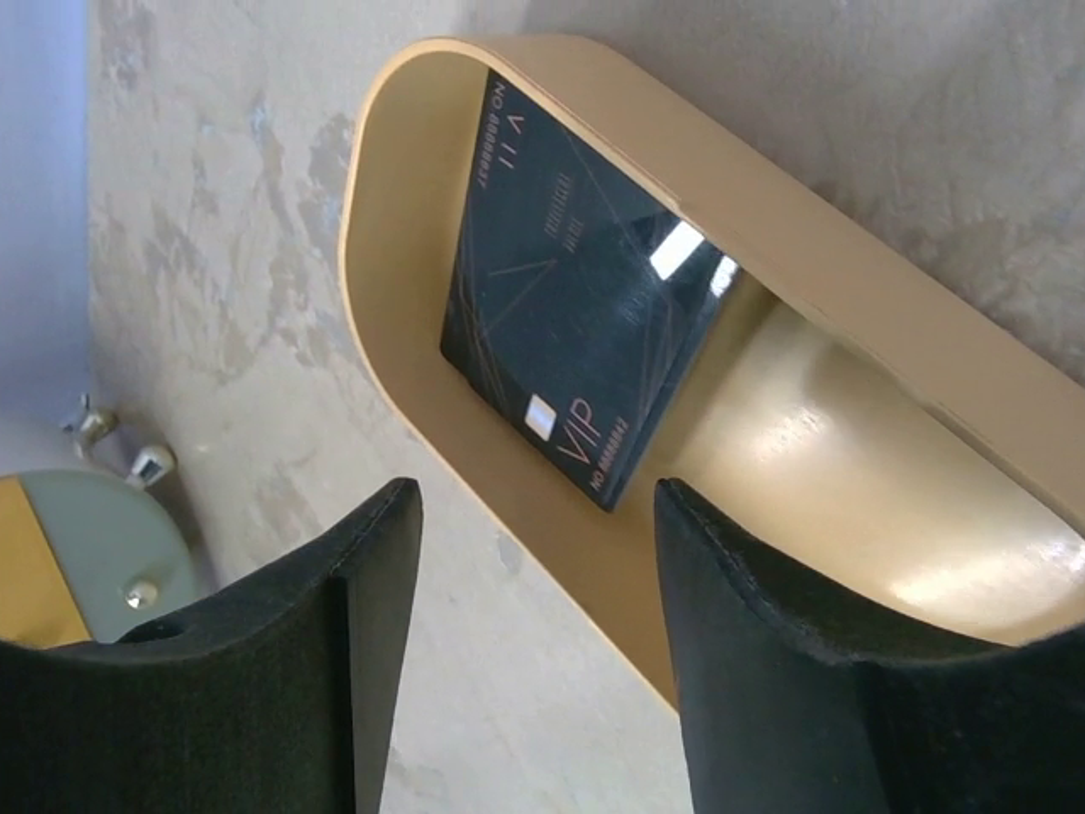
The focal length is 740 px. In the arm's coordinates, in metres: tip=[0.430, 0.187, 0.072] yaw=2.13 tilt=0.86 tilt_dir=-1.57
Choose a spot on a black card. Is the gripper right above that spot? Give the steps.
Black card: pixel (592, 278)
Going straight down, the gripper lands at: (635, 439)
Error right in the image: about -0.012 m
Error up in the image: about 0.036 m
Image right, in the arm's axes = (cos(yaw), sin(yaw)) = (cos(2.13), sin(2.13)) = (-0.531, 0.848)
Image up, in the arm's axes = (-sin(yaw), cos(yaw)) = (-0.848, -0.531)
Move = error right * image right + error up * image up = -0.012 * (-0.531, 0.848) + 0.036 * (-0.848, -0.531) = (-0.024, -0.029) m
Goal = tip + move = (0.430, 0.187) + (-0.024, -0.029) = (0.406, 0.158) m
Length of the move = sqrt((-0.024)^2 + (-0.029)^2) = 0.038 m
Lined up (within 0.02 m)? 0.038 >= 0.02, so no
